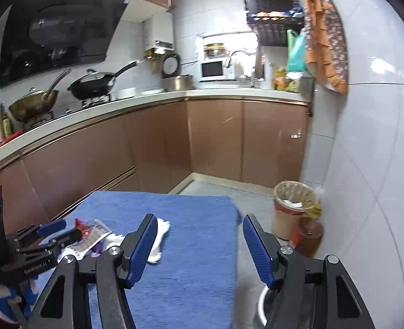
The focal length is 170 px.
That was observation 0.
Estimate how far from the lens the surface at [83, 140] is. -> 0.62 m
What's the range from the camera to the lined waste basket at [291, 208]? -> 0.75 m
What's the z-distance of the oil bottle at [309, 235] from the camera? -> 0.63 m
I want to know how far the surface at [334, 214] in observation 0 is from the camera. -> 0.55 m
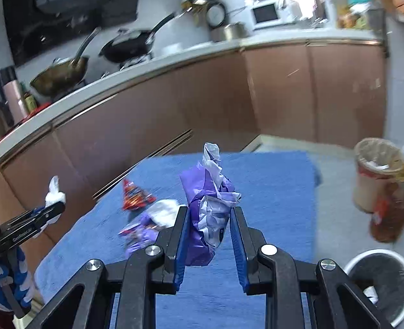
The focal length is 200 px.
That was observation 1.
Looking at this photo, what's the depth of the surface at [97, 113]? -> 0.65 m
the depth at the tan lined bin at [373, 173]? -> 0.58 m
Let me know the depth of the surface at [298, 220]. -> 0.32 m
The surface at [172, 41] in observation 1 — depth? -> 1.38 m
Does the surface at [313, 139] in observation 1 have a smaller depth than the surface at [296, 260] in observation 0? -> no
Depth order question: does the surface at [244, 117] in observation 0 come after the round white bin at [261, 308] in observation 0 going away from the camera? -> yes
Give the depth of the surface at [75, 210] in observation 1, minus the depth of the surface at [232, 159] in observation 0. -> -0.66 m
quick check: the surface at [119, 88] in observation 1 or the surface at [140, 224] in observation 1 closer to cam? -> the surface at [140, 224] in observation 1
